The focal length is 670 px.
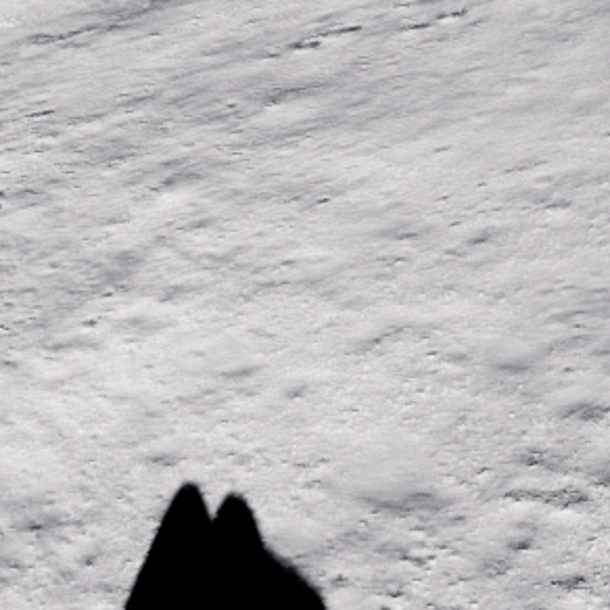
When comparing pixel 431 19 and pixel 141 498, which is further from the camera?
pixel 431 19

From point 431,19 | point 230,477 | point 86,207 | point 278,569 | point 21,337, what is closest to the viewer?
point 278,569

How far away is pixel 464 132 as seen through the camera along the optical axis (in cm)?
1524

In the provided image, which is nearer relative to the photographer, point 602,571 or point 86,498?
point 602,571

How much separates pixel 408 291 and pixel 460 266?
3.07ft

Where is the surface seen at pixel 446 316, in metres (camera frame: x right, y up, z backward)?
(2.13, -0.27, -11.32)

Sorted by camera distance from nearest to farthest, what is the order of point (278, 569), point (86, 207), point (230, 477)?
point (278, 569) < point (230, 477) < point (86, 207)

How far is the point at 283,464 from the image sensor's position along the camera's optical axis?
32.3 ft

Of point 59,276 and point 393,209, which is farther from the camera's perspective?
point 59,276

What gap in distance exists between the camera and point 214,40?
23882 mm

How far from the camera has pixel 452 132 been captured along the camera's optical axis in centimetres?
1538

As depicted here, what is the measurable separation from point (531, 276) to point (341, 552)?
549 cm

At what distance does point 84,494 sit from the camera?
33.3 feet

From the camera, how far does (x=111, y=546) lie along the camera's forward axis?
9.26 meters

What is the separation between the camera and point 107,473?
10.4 metres

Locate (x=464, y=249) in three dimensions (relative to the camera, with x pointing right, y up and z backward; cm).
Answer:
(259, 83, -1243)

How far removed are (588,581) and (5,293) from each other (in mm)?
12973

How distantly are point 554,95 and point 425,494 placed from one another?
31.6 ft

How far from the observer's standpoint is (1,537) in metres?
9.78

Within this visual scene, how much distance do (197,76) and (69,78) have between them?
21.0 feet

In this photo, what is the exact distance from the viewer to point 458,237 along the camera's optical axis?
41.8ft

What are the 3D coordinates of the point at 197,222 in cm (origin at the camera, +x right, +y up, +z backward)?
(-248, 179, -1532)

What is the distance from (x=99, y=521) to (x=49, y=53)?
82.3ft
